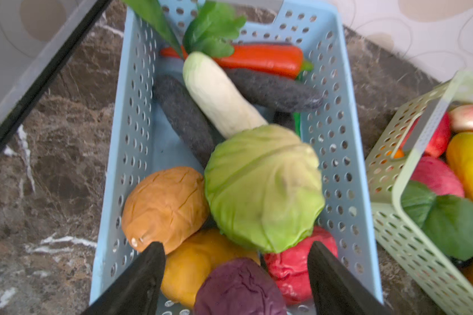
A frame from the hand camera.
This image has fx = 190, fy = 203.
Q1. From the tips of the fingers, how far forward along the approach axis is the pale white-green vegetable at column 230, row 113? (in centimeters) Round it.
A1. About 13 cm, forward only.

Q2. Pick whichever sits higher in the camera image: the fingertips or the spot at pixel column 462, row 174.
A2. In the camera image, the spot at pixel column 462, row 174 appears higher than the fingertips.

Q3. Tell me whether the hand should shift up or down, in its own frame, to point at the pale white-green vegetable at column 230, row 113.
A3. Go up.

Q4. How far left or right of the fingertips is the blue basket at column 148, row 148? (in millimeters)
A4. It's 93 mm to the left.

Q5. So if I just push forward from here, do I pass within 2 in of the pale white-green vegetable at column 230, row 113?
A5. Yes

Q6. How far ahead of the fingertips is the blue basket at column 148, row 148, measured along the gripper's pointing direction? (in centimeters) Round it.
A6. 12 cm forward.

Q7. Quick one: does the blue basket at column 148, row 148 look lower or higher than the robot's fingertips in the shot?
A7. The blue basket at column 148, row 148 is higher in the shot.

